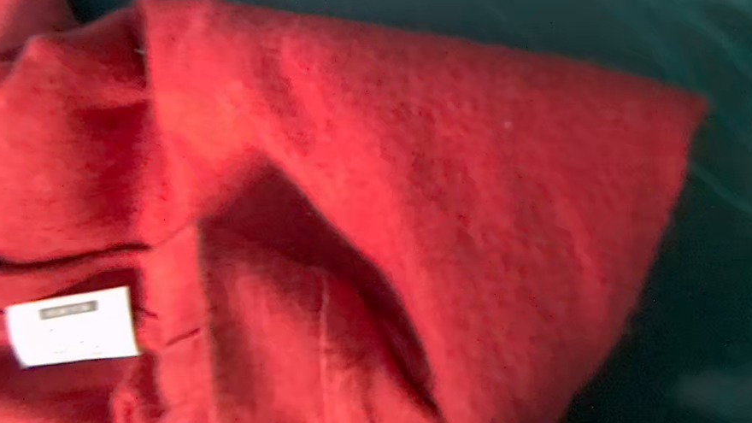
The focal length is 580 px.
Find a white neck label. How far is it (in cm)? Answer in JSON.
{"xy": [73, 327], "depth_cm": 12.7}
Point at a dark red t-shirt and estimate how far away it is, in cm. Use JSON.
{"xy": [351, 164], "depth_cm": 8.8}
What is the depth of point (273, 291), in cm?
10.0
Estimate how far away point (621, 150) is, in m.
0.078
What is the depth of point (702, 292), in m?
0.090
